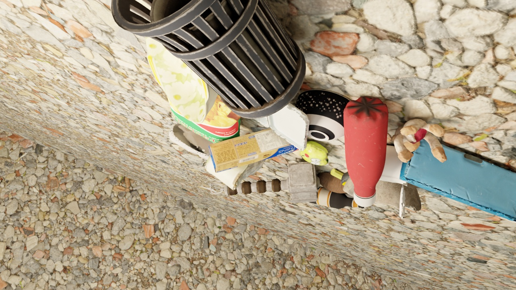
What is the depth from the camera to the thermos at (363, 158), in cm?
69.1
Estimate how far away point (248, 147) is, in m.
0.807
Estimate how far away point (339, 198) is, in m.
1.182
